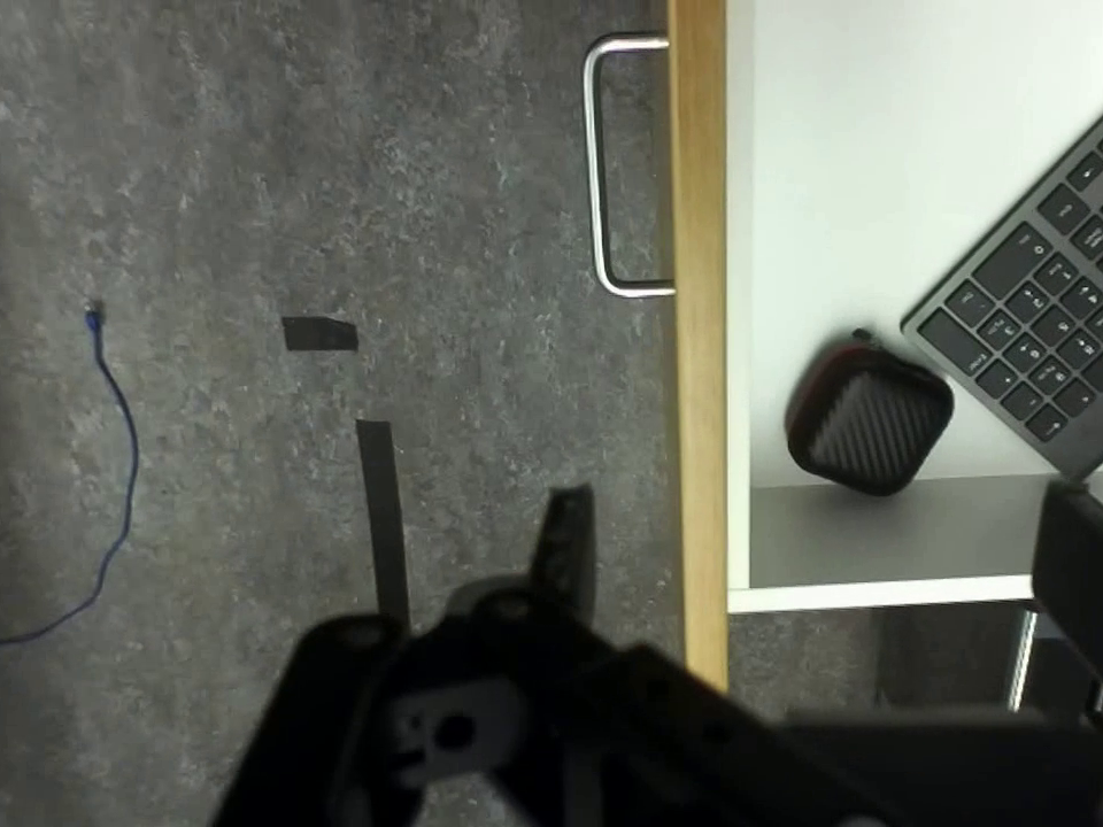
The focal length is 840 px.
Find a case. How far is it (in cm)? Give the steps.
Position in the image: (872, 419)
Endpoints: (800, 377), (926, 458)
Span in the image = sqrt((926 - 800)^2 + (458 - 377)^2) = 150 px
Actual span ≈ 7.4 cm
Distance = focal length * actual span / span in the image = 840 * 7.4 / 150 = 41.4 cm
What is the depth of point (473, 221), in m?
1.13
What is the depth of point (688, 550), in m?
0.34
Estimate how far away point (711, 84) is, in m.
0.28
